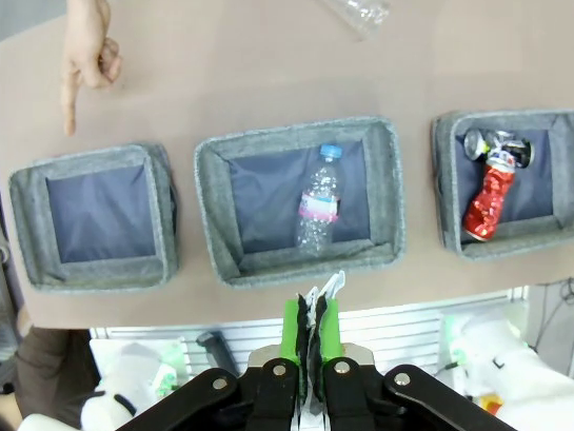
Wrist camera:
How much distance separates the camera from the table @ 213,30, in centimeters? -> ~56.0 cm.
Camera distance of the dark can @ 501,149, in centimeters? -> ~54.2 cm.
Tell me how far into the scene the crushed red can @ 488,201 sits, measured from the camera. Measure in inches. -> ~21.3 in.
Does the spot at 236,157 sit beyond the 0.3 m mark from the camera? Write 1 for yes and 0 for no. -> 1
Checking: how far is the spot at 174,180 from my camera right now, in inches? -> ~23.9 in.
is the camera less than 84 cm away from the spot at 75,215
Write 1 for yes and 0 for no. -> 1
